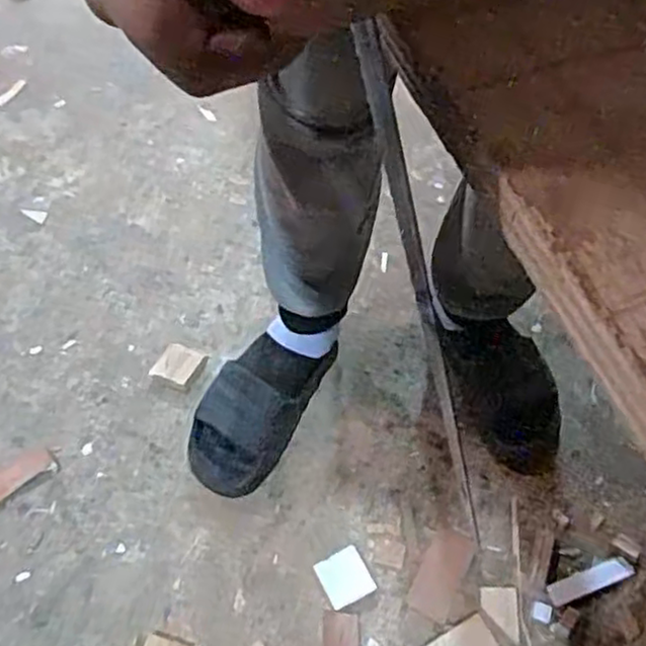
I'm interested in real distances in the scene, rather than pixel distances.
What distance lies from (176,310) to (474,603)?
54.2 centimetres

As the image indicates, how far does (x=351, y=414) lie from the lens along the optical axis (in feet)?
3.043

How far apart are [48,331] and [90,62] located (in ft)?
1.914

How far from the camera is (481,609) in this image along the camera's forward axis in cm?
80.0

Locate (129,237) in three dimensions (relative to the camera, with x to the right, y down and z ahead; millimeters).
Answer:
(-295, -132, 1101)

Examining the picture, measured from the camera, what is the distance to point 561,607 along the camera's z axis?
0.794 m

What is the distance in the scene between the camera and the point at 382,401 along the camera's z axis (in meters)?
0.942

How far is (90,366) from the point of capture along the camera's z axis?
0.974 meters

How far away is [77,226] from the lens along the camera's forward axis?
1109 millimetres

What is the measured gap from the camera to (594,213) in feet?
0.560

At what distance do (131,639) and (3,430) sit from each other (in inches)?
12.33

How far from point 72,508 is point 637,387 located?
83.6cm

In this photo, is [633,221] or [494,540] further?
[494,540]

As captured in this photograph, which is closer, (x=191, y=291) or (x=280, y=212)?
(x=280, y=212)

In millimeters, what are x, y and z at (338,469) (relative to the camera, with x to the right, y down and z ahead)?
(20, 178, 887)

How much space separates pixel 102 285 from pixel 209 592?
467 mm

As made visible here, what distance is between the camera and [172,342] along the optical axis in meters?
0.971

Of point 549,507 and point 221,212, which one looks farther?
point 221,212

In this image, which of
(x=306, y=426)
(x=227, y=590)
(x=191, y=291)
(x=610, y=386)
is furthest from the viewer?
(x=191, y=291)

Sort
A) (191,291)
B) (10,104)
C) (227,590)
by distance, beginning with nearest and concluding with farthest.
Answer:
(227,590) < (191,291) < (10,104)

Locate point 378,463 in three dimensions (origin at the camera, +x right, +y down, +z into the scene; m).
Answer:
(0.070, 0.174, 0.904)

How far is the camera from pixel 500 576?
821 millimetres

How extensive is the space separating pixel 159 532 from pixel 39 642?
16.0cm
